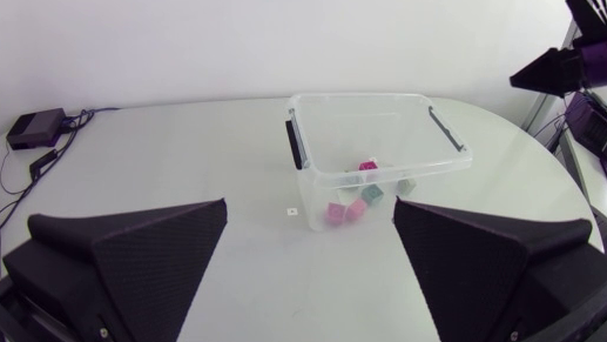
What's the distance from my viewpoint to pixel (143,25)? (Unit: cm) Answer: About 49.9 centimetres.
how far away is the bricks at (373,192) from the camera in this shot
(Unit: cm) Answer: About 38.1 centimetres.
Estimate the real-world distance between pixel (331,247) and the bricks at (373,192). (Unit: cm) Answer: About 13.3 centimetres.
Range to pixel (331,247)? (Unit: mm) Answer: About 449 millimetres.
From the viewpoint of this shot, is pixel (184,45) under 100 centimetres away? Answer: Yes.
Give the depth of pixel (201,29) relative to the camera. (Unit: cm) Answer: About 55.2 centimetres.
